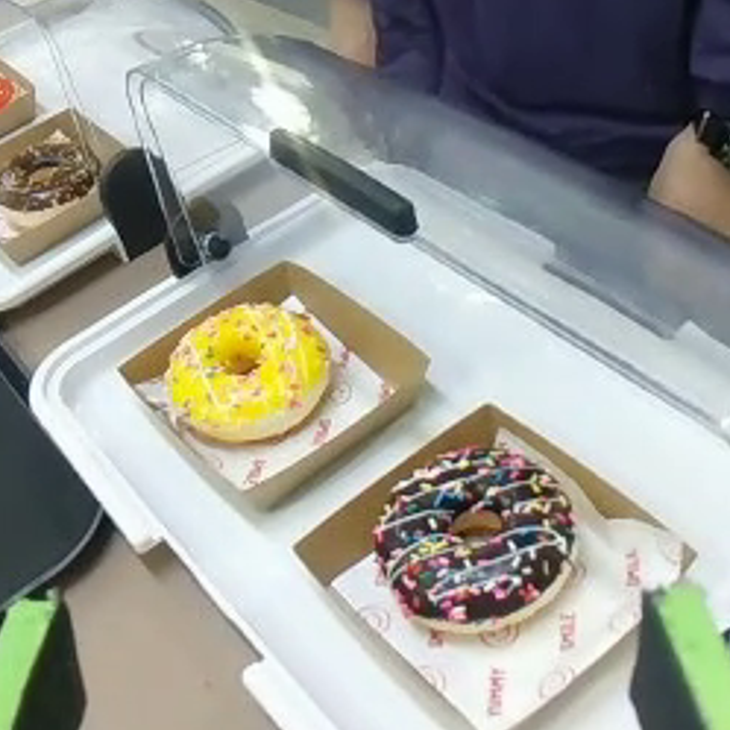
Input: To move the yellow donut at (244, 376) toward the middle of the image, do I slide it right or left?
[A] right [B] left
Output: A
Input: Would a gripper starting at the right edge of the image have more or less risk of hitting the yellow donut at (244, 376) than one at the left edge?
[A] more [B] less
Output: B
